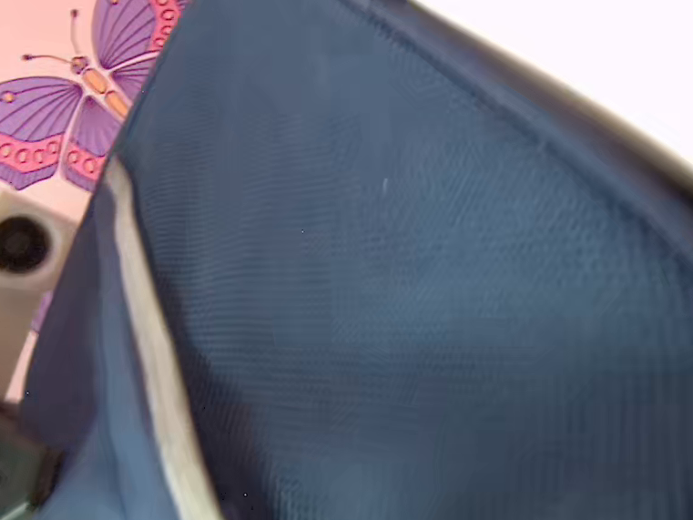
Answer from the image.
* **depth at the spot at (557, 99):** 10.3 centimeters
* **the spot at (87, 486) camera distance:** 17.1 centimeters
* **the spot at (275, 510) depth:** 12.7 centimeters
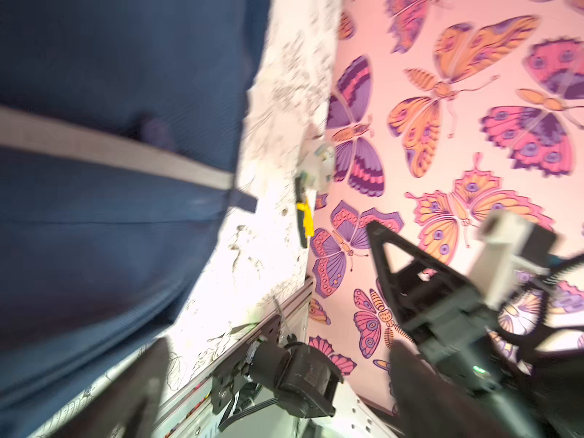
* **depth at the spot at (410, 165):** 59.6 centimeters
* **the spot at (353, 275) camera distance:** 67.6 centimeters
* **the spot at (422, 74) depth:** 57.0 centimeters
